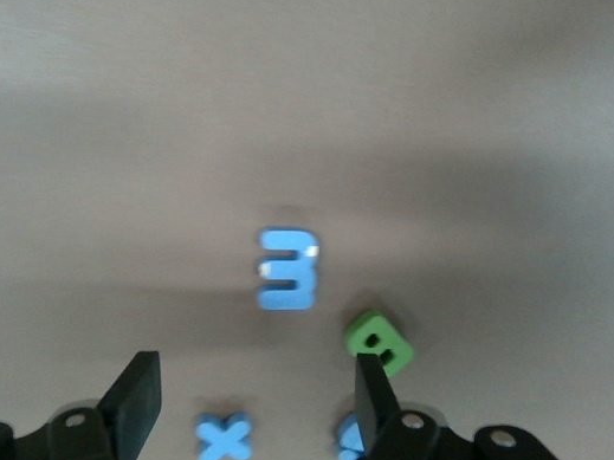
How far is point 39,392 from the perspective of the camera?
0.202 meters

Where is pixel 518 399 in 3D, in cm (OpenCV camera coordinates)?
(11.3, 9.0, 25.2)

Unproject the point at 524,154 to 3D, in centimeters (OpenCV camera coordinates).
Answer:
(10.1, -3.5, 21.5)

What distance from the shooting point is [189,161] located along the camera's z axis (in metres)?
0.188

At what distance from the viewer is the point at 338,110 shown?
19.4cm

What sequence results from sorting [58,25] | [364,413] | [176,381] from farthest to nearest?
[176,381]
[58,25]
[364,413]

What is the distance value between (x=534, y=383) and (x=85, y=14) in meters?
0.275

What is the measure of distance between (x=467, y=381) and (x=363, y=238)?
3.90 inches

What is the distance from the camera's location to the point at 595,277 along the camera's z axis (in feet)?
0.788

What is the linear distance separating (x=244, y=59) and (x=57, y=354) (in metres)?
0.151

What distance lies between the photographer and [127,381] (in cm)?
13.3

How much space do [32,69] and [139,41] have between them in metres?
0.042

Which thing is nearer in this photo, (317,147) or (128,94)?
(128,94)

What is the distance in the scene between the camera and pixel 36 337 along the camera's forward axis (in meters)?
0.195

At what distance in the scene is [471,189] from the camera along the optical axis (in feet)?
0.706

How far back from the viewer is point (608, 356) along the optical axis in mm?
255

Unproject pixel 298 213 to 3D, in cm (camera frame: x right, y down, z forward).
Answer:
(-0.4, -0.7, 20.3)

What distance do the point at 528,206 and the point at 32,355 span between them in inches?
9.34

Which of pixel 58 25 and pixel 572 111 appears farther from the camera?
pixel 572 111

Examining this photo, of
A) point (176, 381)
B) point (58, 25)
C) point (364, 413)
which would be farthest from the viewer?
point (176, 381)

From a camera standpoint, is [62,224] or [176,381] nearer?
[62,224]

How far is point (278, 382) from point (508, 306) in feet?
0.395

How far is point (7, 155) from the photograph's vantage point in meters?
0.174
